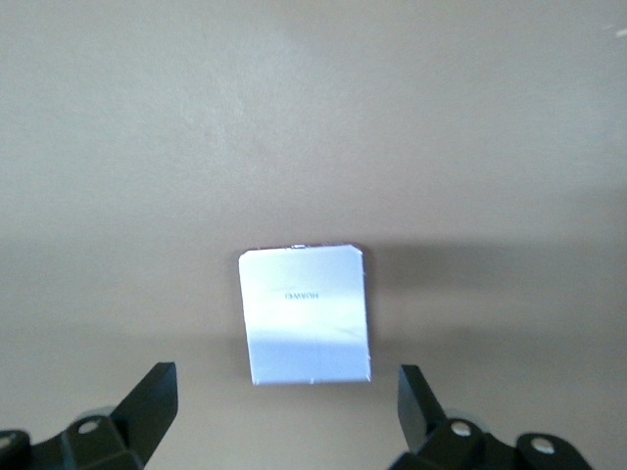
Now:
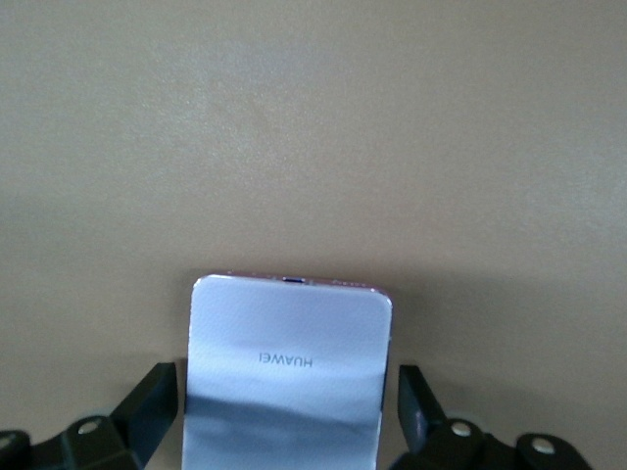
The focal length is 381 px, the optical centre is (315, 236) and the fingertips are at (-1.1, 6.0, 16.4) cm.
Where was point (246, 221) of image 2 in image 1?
[264, 215]
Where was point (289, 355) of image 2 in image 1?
[303, 293]
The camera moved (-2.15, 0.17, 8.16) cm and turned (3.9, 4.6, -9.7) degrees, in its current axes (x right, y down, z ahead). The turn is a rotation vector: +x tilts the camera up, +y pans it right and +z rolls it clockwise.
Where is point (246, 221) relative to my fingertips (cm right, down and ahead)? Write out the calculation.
In image 1: (264, 215)
Lens distortion: small
Without the rotation = (264, 215) rotated by (-3.9, -4.6, 9.7) degrees = (235, 230)
Disparity in x = 235 - 246 = -11 px
Pixels from centre = 235 - 315 = -80 px
Depth = (focal length * move right - pixels from centre * move ahead) / disparity = (381 * (-2.15) - (-80) * 8.16) / (-11) = (-819.15 - (-652.8)) / (-11) = -166.35 / (-11) = 15.1 cm
Right of the camera = (x - centre x) * depth / focal length = (246 - 315) * 15.1 / 381 = -2.7 cm
Down from the camera = (y - centre y) * depth / focal length = (221 - 236) * 15.1 / 381 = -0.6 cm
Offset = (right, down, depth) - fingertips = (-2.7, -0.6, 15.1) - (-1.1, 6.0, 16.4) = (-1.6, -6.6, -1.3) cm
Is that point where the fingertips would close? no
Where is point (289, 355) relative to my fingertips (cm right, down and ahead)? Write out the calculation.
In image 1: (303, 293)
Lens distortion: small
Without the rotation = (303, 293) rotated by (-3.9, -4.6, 9.7) degrees = (260, 315)
Disparity in y = 315 - 355 = -40 px
Pixels from centre = 315 - 236 = 79 px
Depth = (focal length * move down - pixels from centre * move ahead) / disparity = (381 * 0.17 - 79 * 8.16) / (-40) = (64.77 - 644.64) / (-40) = -579.87 / (-40) = 14.5 cm
Right of the camera = (x - centre x) * depth / focal length = (289 - 315) * 14.5 / 381 = -1.0 cm
Down from the camera = (y - centre y) * depth / focal length = (355 - 236) * 14.5 / 381 = 4.5 cm
Offset = (right, down, depth) - fingertips = (-1.0, 4.5, 14.5) - (-1.1, 6.0, 16.4) = (0.1, -1.5, -1.9) cm
Is that point where the fingertips would close? maybe
